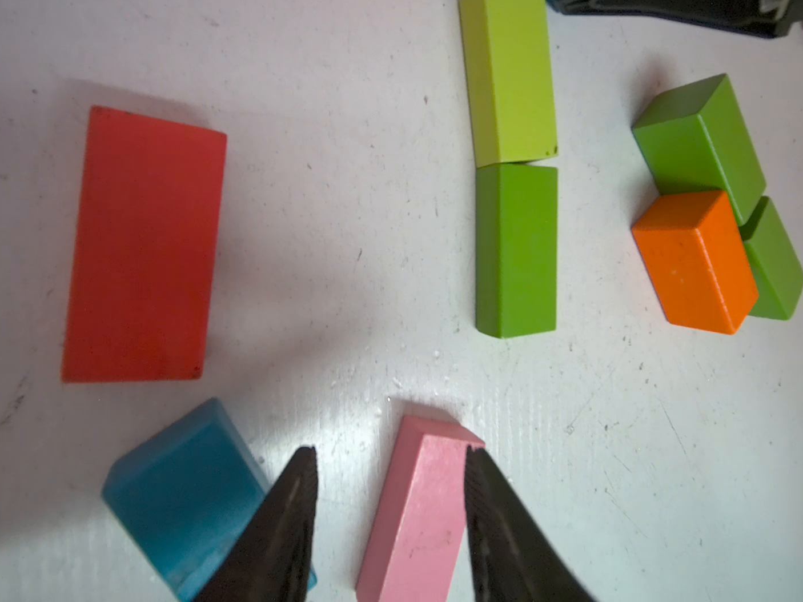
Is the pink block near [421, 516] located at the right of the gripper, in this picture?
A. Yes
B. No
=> A
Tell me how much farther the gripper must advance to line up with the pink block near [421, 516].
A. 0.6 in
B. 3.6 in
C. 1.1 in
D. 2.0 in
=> A
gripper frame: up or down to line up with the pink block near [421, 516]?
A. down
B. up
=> A
